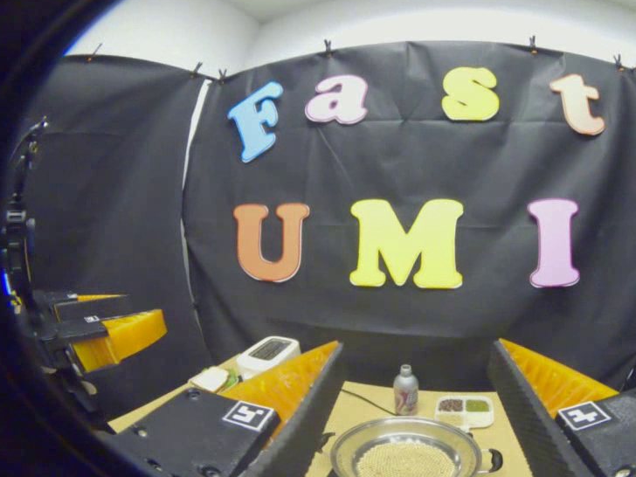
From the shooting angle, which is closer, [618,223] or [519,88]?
[618,223]

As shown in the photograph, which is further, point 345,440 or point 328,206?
point 328,206

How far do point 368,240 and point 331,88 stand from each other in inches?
28.77

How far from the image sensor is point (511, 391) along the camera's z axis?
86mm

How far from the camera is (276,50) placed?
126.7 centimetres

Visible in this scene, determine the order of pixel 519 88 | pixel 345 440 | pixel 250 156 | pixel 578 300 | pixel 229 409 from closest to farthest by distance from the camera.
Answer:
pixel 229 409 < pixel 345 440 < pixel 578 300 < pixel 519 88 < pixel 250 156

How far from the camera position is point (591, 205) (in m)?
0.52

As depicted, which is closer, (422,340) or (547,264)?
(547,264)

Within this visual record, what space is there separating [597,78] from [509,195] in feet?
2.48

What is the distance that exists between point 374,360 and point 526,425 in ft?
2.87

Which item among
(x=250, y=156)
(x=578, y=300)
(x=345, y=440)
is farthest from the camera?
(x=250, y=156)

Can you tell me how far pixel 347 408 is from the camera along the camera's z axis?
68.5 cm

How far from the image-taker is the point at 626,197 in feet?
1.48

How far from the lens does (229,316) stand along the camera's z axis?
112.4 cm

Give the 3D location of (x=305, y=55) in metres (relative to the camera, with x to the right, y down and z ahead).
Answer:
(-0.157, -0.975, 1.092)

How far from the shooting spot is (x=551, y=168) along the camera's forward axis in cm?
61.5

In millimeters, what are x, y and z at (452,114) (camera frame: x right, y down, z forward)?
(425, -493, 803)

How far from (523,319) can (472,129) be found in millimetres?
717

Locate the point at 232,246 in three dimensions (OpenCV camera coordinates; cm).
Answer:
(-35.3, 3.6, 111.2)

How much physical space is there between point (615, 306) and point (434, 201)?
2.367 feet

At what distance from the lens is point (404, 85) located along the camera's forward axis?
2.901 ft

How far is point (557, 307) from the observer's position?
0.58 metres

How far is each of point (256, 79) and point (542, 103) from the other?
1.29 meters
